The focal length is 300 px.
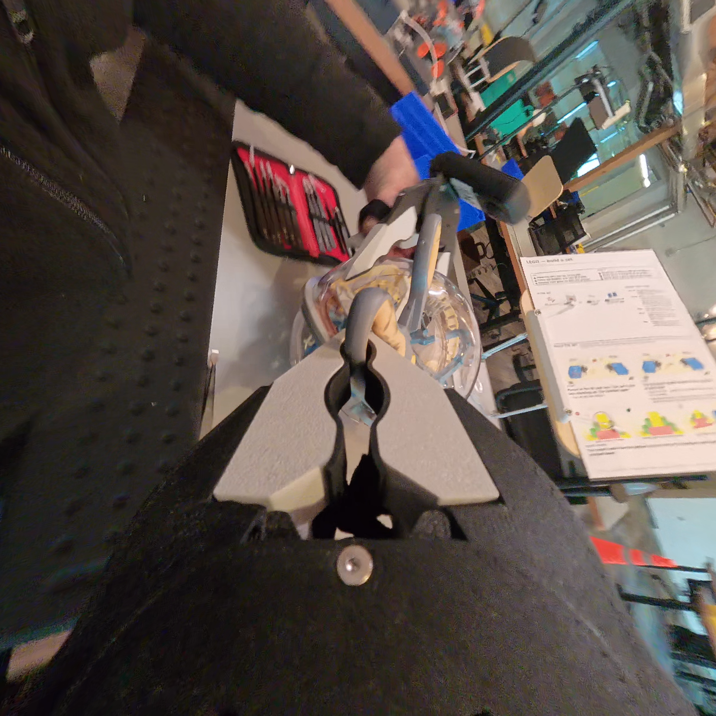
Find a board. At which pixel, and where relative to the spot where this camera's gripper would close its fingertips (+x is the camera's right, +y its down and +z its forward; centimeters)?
(619, 367), offset (47.2, 3.3, 38.9)

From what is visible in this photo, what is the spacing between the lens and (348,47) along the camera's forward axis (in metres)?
0.704

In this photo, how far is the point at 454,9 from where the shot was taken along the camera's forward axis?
0.844 metres

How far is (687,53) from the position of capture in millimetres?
4101

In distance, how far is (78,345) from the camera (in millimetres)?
216

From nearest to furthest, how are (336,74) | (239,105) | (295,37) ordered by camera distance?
1. (295,37)
2. (336,74)
3. (239,105)

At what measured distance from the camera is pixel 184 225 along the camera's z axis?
300 millimetres

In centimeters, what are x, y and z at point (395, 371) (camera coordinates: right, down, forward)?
(1.3, 0.4, 10.2)

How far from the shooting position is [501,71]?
8.138 feet

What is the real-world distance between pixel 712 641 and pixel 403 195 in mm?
4470

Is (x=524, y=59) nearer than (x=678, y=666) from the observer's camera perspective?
Yes

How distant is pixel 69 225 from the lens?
155 mm

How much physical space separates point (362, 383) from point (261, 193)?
0.380m

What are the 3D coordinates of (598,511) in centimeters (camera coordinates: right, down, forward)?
(109.8, 70.0, 137.3)

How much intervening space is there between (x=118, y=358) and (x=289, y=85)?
0.990 feet

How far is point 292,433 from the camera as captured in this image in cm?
7.8

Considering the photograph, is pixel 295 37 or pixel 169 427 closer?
pixel 169 427

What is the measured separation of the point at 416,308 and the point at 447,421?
6.20 inches

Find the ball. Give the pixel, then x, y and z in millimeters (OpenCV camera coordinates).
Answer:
(446, 332), at (77, -22, 264)
